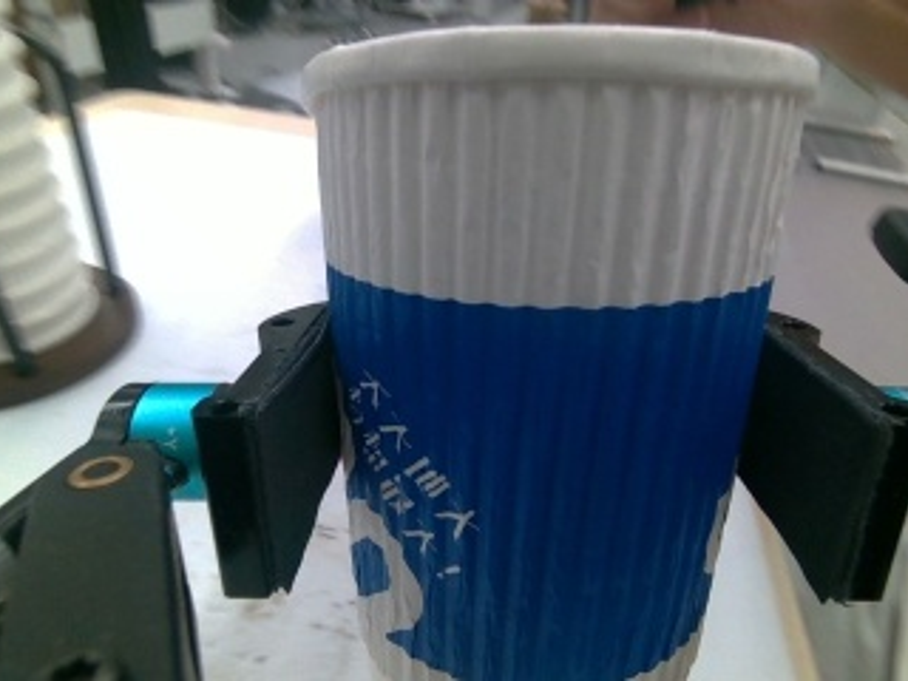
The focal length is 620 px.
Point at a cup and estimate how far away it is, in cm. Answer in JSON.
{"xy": [551, 353], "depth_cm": 6.6}
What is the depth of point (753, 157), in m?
0.07
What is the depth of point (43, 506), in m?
0.06
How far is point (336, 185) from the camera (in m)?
0.07
